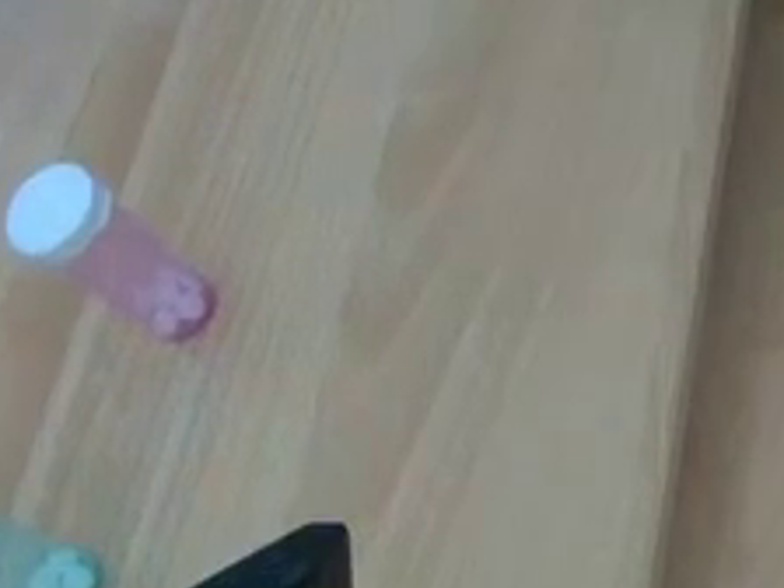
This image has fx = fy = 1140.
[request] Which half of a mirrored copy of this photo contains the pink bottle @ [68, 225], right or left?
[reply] right
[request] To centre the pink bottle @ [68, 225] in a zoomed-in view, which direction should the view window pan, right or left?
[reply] left
